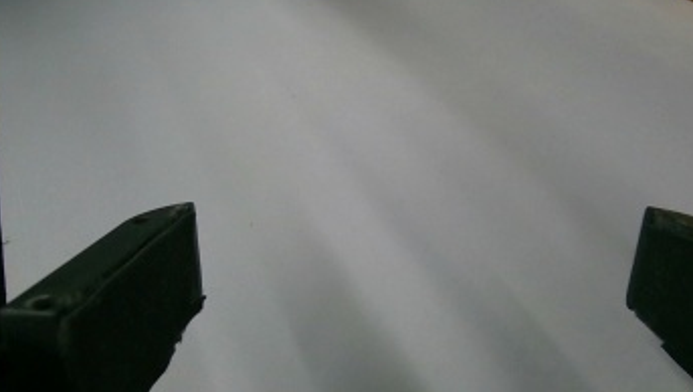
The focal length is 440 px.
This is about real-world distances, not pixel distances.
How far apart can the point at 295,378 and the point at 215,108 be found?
0.431 ft

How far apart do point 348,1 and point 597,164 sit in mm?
156

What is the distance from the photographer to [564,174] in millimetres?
148

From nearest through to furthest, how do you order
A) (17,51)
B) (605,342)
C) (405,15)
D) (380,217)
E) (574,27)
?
1. (605,342)
2. (380,217)
3. (574,27)
4. (405,15)
5. (17,51)

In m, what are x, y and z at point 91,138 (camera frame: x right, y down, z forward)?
(-0.121, -0.028, 0.213)

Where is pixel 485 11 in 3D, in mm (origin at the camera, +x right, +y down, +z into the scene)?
(68, -90, 208)

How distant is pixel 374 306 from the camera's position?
136mm

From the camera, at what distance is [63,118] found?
8.95 inches

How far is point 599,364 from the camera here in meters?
0.113

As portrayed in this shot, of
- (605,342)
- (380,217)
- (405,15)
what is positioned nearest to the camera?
(605,342)

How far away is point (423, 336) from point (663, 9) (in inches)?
7.08

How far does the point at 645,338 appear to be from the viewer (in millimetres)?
114

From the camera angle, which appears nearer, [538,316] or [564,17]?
[538,316]

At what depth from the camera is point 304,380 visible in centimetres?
12.8

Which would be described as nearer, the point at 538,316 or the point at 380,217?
the point at 538,316

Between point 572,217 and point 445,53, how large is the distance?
0.096 meters

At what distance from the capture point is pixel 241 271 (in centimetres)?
15.4

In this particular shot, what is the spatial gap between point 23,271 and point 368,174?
13.7 centimetres

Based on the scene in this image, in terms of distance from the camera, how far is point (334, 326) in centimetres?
13.5

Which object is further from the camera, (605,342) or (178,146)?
(178,146)

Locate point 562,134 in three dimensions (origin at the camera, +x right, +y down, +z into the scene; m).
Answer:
(0.080, -0.023, 0.157)

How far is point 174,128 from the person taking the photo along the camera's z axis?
0.205 metres

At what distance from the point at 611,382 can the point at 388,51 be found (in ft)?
0.517
